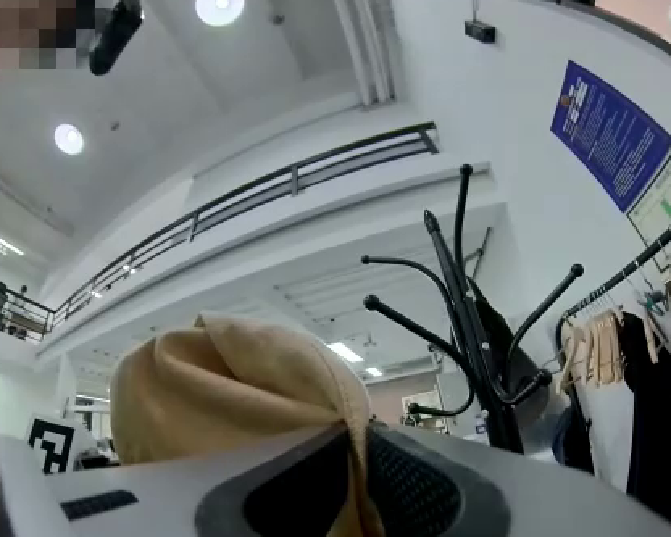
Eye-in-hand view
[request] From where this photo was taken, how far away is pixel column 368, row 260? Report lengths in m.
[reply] 0.53 metres
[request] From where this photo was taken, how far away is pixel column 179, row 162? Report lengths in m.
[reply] 3.66 metres
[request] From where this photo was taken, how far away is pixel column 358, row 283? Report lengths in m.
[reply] 2.44 metres
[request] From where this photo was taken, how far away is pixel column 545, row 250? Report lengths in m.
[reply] 0.95 metres
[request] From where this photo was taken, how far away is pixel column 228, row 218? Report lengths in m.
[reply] 2.42 metres
